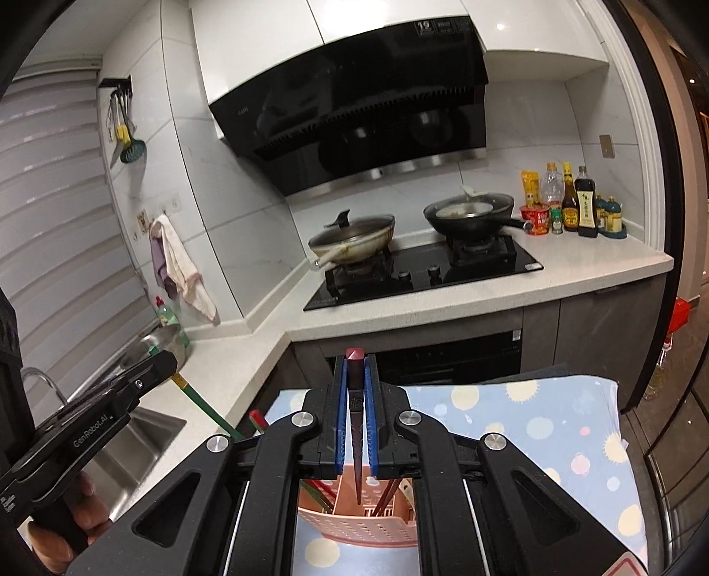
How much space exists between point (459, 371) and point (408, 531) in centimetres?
60.2

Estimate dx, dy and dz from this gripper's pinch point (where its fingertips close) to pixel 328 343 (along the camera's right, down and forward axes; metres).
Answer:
(-0.084, 0.097, 0.670)

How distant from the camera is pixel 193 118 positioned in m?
0.65

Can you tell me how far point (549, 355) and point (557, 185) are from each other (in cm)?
71.3

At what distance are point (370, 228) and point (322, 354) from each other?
43.5cm

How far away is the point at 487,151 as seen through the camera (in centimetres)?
94.5

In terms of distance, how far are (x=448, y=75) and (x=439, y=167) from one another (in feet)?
1.51

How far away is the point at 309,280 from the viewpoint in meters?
1.17

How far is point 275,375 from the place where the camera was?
0.71 m

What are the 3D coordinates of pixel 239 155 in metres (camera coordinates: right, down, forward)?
(-0.431, -0.524, 0.849)

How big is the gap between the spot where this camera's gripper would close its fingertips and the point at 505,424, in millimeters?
389

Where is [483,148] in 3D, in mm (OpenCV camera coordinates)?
(503, -590, 886)

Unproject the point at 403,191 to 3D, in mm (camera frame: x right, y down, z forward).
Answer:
(203, -457, 1103)

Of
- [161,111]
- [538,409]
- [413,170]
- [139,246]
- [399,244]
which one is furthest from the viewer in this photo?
[399,244]

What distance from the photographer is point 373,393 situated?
0.310ft

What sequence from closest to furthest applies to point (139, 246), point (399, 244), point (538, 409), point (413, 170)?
1. point (538, 409)
2. point (139, 246)
3. point (413, 170)
4. point (399, 244)

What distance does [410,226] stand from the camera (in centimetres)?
116.8

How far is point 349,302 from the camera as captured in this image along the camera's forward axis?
835mm

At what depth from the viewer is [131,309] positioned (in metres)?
0.81

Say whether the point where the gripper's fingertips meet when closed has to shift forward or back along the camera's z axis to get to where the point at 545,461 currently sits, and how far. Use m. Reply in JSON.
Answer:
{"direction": "forward", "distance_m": 0.154}

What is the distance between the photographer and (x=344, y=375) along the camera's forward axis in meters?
0.11

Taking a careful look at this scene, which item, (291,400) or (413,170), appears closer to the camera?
(291,400)

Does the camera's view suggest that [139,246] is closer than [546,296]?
No

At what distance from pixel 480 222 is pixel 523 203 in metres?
0.49

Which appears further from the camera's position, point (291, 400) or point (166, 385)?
point (166, 385)

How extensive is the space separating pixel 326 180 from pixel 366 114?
0.36 meters

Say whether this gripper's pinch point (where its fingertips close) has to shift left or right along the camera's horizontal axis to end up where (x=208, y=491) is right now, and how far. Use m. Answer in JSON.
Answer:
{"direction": "left", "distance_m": 0.037}
